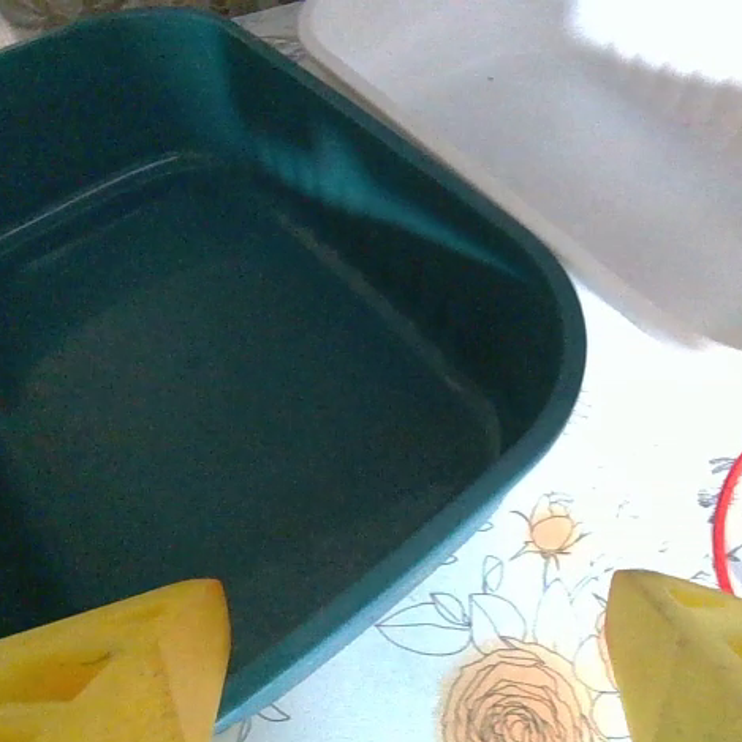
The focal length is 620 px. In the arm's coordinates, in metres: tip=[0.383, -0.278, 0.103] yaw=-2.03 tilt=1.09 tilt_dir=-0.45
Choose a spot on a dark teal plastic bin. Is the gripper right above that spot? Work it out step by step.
Dark teal plastic bin: pixel (211, 364)
Spot straight below the gripper: (424, 700)
Gap right in the image ≈ -0.072 m
Gap up in the image ≈ 0.106 m
Image right, in the arm's axes = (cos(yaw), sin(yaw)) = (cos(-2.03), sin(-2.03)) = (-0.443, -0.896)
Image up, in the arm's axes = (-sin(yaw), cos(yaw)) = (0.896, -0.443)
Move = gap right × image right + gap up × image up = -0.072 × (-0.443, -0.896) + 0.106 × (0.896, -0.443) = (0.127, 0.018) m
Goal = tip + move = (0.383, -0.278) + (0.127, 0.018) = (0.510, -0.260) m
Distance to move = √(0.127² + 0.018²) = 0.128 m
Lined up (within 0.02 m)? 0.128 ≥ 0.02, so no
